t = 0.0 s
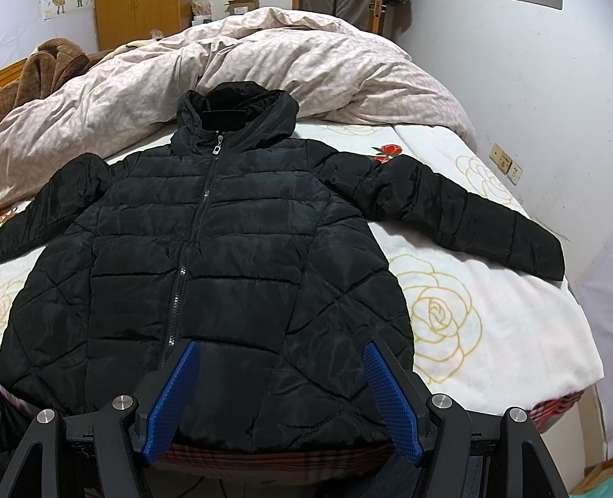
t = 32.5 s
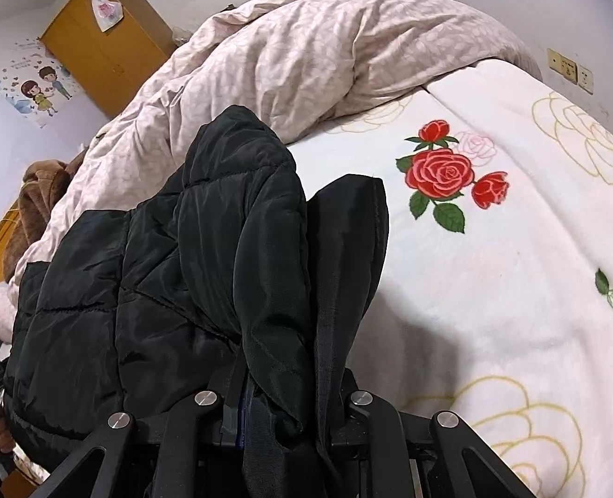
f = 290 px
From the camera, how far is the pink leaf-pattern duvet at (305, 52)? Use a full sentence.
The distance from the camera to the pink leaf-pattern duvet at (305, 52) is 41.9 cm.
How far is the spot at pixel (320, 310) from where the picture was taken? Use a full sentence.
Looking through the camera, the spot at pixel (320, 310) is about 9.0 cm away.
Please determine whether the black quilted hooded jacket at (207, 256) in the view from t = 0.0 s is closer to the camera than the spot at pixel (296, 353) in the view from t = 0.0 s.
No
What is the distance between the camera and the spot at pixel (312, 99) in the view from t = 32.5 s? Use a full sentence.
The photo places the spot at pixel (312, 99) in the view from t = 32.5 s at a depth of 46.8 cm.
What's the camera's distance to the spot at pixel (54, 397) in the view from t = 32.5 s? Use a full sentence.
The depth of the spot at pixel (54, 397) in the view from t = 32.5 s is 10.0 cm.
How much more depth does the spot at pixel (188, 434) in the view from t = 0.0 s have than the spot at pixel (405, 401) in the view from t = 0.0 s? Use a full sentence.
From the camera, the spot at pixel (188, 434) in the view from t = 0.0 s is more distant than the spot at pixel (405, 401) in the view from t = 0.0 s by 12.2 cm.
